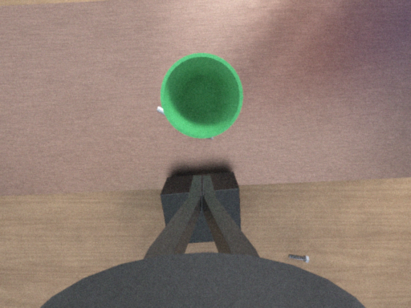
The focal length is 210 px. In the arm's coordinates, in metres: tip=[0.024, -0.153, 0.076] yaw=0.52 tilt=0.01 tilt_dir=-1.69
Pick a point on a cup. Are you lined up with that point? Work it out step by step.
Cup: pixel (201, 96)
Spot straight below the gripper: (202, 135)
Error right in the picture ≈ -0.003 m
Error up in the picture ≈ 0.051 m
Picture right, in the arm's axes = (cos(yaw), sin(yaw)) = (cos(0.52), sin(0.52)) = (0.868, 0.497)
Picture up, in the arm's axes = (-sin(yaw), cos(yaw)) = (-0.497, 0.868)
Move = error right × picture right + error up × picture up = -0.003 × (0.868, 0.497) + 0.051 × (-0.497, 0.868) = (-0.028, 0.043) m
Target = tip + move = (0.024, -0.153) + (-0.028, 0.043) = (-0.004, -0.110) m
Distance to move = √((-0.028)² + 0.043²) = 0.051 m
Lined up (within 0.02 m)? 0.051 ≥ 0.02, so no
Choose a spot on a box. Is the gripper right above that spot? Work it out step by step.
Box: pixel (181, 191)
Spot straight below the gripper: (202, 135)
Error right in the picture ≈ -0.025 m
Error up in the picture ≈ -0.057 m
Picture right, in the arm's axes = (cos(yaw), sin(yaw)) = (cos(0.52), sin(0.52)) = (0.868, 0.497)
Picture up, in the arm's axes = (-sin(yaw), cos(yaw)) = (-0.497, 0.868)
Move = error right × picture right + error up × picture up = -0.025 × (0.868, 0.497) + (-0.057) × (-0.497, 0.868) = (0.007, -0.062) m
Target = tip + move = (0.024, -0.153) + (0.007, -0.062) = (0.031, -0.215) m
Distance to move = √(0.007² + (-0.062)²) = 0.062 m
Lined up (within 0.02 m)? 0.062 ≥ 0.02, so no
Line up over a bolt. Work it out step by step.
Bolt: pixel (299, 257)
Spot straight below the gripper: (202, 135)
Error right in the picture ≈ 0.159 m
Error up in the picture ≈ -0.193 m
Picture right, in the arm's axes = (cos(yaw), sin(yaw)) = (cos(0.52), sin(0.52)) = (0.868, 0.497)
Picture up, in the arm's axes = (-sin(yaw), cos(yaw)) = (-0.497, 0.868)
Move = error right × picture right + error up × picture up = 0.159 × (0.868, 0.497) + (-0.193) × (-0.497, 0.868) = (0.234, -0.089) m
Target = tip + move = (0.024, -0.153) + (0.234, -0.089) = (0.258, -0.242) m
Distance to move = √(0.234² + (-0.089)²) = 0.250 m
Lined up before the move (within 0.02 m)? 0.250 ≥ 0.02, so no
